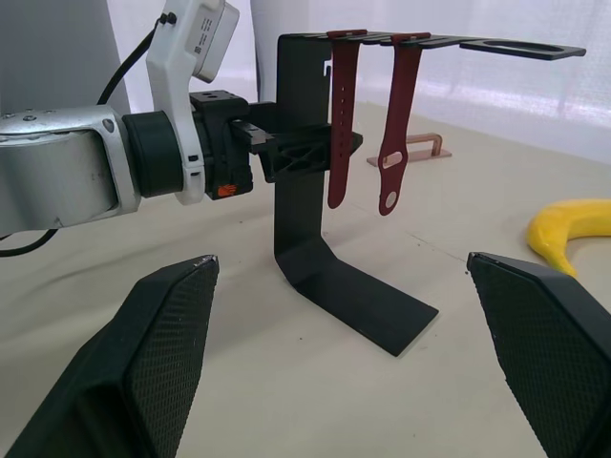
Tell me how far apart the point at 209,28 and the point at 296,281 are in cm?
17.8

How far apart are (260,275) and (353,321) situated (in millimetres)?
88

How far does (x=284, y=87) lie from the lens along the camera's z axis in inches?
8.49

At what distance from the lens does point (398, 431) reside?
188 mm

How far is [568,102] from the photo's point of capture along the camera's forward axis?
0.648 metres

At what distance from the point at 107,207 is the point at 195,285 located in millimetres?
140

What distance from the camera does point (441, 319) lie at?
10.20 inches

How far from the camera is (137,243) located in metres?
0.337

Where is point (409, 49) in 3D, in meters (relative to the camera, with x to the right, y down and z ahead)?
(0.048, -0.082, 0.174)

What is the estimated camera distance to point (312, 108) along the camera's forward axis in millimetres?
230

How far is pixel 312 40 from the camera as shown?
0.198 m

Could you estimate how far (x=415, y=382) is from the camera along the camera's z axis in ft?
0.702

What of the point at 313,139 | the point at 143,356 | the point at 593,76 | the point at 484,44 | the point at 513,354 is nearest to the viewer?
the point at 143,356

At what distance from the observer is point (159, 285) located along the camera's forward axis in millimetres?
74

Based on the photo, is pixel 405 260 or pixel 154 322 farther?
pixel 405 260

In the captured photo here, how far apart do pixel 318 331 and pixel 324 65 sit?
0.541ft

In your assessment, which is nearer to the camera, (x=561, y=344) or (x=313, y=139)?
(x=561, y=344)

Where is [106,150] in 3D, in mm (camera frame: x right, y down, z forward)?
(-98, -37, 186)

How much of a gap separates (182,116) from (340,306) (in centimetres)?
15.8

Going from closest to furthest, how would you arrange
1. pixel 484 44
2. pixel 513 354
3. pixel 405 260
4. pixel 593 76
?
pixel 513 354, pixel 484 44, pixel 405 260, pixel 593 76

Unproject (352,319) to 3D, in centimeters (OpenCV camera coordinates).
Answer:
(3.2, 6.3, 25.4)

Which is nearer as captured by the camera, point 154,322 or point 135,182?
point 154,322

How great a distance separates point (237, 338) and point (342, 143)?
0.455 feet
